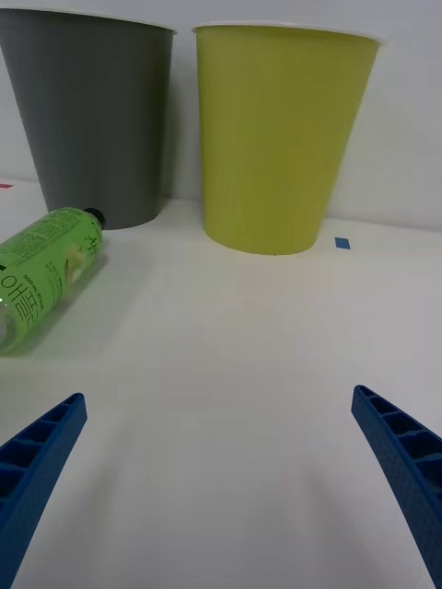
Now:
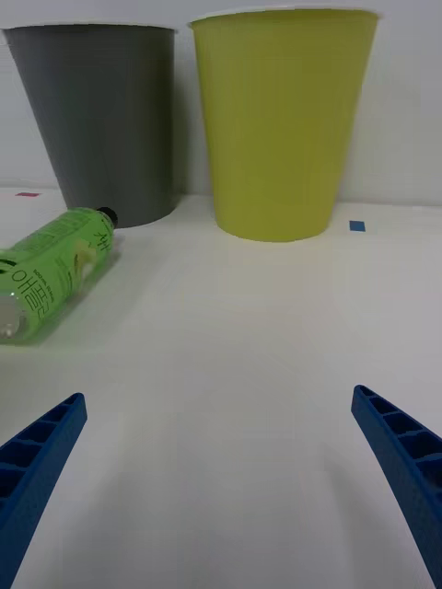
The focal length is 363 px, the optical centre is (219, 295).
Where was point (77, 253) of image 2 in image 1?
[68, 258]
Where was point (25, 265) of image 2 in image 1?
[15, 270]
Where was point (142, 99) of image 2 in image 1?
[138, 100]
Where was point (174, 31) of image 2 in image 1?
[173, 32]
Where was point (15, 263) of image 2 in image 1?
[4, 267]
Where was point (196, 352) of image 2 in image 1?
[195, 368]
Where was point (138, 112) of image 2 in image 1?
[133, 112]
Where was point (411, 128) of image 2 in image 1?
[396, 150]
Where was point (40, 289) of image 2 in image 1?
[30, 296]
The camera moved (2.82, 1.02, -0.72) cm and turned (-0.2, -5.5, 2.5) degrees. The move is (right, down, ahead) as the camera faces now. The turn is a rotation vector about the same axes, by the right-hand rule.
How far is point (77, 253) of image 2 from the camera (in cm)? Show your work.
Same point in image 1: (68, 258)
Lens distortion: small
Without the rotation = (68, 258) rotated by (0.2, 5.5, -2.5) degrees = (106, 264)
Shift in x = 106 - 77 = 29 px
Pixels from centre = 106 - 219 = -113 px
Depth = (focal length × move right - pixels from centre × move ahead) / shift = (363 × 2.82 - (-113) × (-0.72)) / 29 = (1023.66 - 81.36) / 29 = 942.3 / 29 = 32.5 cm
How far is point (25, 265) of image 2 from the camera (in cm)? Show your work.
Same point in image 1: (15, 270)
Lens distortion: small
Without the rotation = (15, 270) rotated by (0.2, 5.5, -2.5) degrees = (58, 278)
Shift in x = 58 - 25 = 33 px
Pixels from centre = 58 - 219 = -161 px
Depth = (focal length × move right - pixels from centre × move ahead) / shift = (363 × 2.82 - (-161) × (-0.72)) / 33 = (1023.66 - 115.92) / 33 = 907.74 / 33 = 27.5 cm
